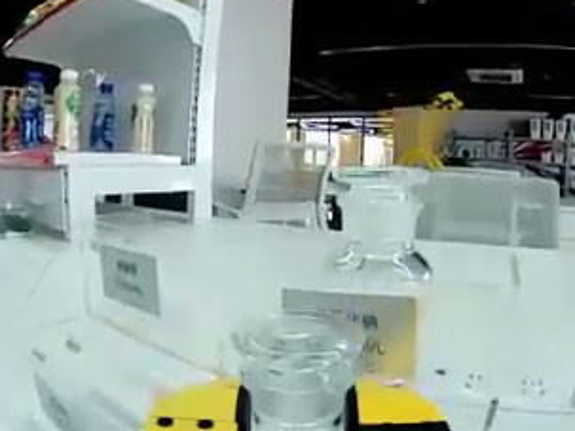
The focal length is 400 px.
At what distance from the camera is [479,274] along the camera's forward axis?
57.2 centimetres

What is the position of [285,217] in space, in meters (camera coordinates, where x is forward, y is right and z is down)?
(1.983, -0.009, 0.010)

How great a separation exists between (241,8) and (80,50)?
2224 millimetres

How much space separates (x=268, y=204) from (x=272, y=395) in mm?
1839

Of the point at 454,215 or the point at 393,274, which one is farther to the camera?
the point at 454,215

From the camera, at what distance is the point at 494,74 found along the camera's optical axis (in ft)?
15.849

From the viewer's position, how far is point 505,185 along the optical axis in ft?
2.739

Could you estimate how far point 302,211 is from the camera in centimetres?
202.3

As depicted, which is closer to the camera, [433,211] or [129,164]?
[129,164]

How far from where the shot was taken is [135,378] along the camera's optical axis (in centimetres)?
16.6

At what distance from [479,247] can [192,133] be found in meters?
0.708

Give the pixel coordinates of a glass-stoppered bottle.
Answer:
[296,407]

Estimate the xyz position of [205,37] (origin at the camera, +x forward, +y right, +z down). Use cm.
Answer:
(91.9, -20.8, -44.4)

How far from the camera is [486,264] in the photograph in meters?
0.625

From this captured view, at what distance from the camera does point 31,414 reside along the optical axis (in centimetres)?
19.3

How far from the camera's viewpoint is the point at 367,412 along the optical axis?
9.1cm

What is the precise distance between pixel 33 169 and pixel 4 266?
1.082 ft

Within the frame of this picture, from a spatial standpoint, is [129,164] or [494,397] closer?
[494,397]
